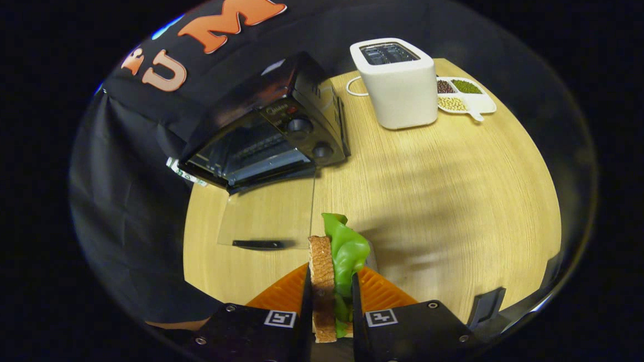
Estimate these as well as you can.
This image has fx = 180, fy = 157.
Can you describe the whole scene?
A fisheye view looks over a light wooden table with a black countertop oven, a white boxy appliance and a white divided dish of small beans or grains. A knife with a black handle lies on the table, while a gripper in front holds bread with something leafy and green. Dark fabric hangs behind the table, with orange letters on it.
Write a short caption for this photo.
A gripper with orange fingers holds bread and a green leaf above a wooden table.
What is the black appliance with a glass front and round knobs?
A toaster oven
Depth of the dark handle at pixel (257,244) from the viewer? Measure in metres. Tell me briefly.
Maybe 0.297 metres.
